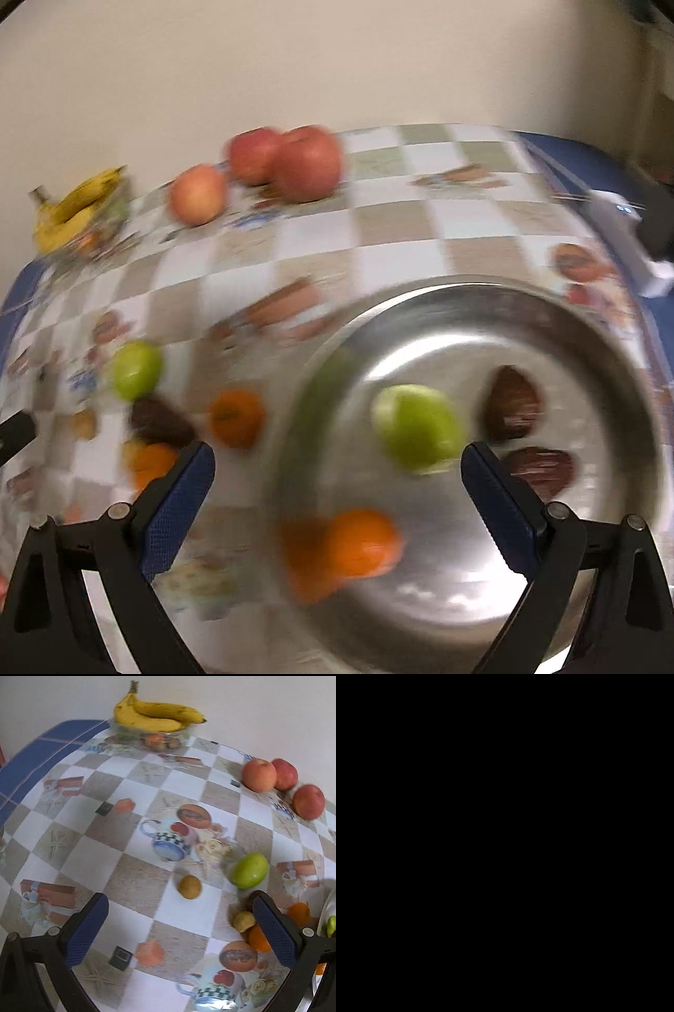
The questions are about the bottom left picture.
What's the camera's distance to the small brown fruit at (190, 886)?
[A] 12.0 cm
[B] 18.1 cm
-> B
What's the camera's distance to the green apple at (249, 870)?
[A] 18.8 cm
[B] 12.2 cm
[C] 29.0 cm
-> A
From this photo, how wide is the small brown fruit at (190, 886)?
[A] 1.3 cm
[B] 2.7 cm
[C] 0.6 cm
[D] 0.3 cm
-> B
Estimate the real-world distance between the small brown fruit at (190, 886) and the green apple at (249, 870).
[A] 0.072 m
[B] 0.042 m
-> A
